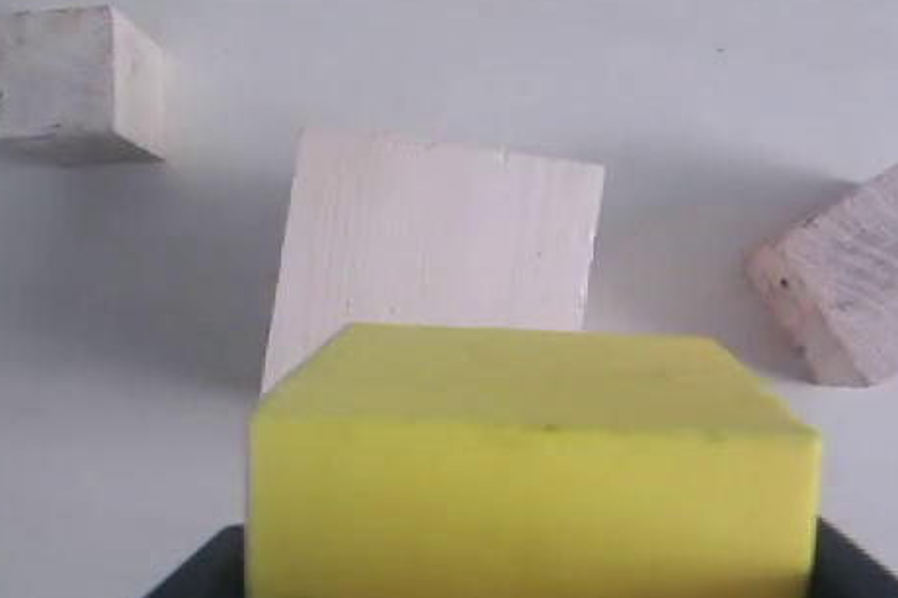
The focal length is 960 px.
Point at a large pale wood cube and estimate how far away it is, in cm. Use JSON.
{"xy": [407, 229], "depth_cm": 24.5}
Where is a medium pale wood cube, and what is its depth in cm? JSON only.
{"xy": [881, 278], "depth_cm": 26.9}
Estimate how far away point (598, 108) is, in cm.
32.6
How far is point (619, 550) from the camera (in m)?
0.09
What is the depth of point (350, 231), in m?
0.25
